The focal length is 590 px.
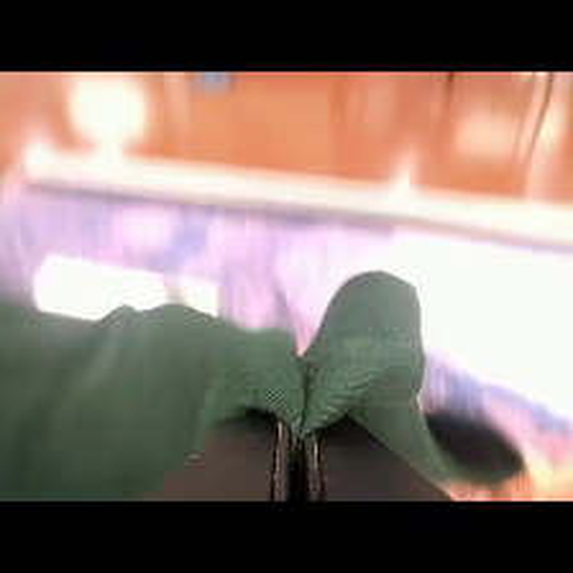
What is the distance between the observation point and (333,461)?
4.67 inches

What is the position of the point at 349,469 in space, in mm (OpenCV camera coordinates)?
(19, 29, 113)

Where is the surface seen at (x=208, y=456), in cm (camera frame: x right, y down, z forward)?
(-0.8, 2.7, 11.6)

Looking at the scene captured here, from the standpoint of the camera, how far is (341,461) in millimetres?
117

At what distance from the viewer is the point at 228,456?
0.382 feet

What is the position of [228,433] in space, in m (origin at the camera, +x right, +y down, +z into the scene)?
(-0.004, 0.025, 0.129)

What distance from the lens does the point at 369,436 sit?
0.423ft

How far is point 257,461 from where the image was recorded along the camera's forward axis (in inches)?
4.56

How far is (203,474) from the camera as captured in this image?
0.11 meters

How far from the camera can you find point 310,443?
0.13 m

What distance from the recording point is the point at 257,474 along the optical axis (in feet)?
0.36

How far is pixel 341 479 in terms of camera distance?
0.11m
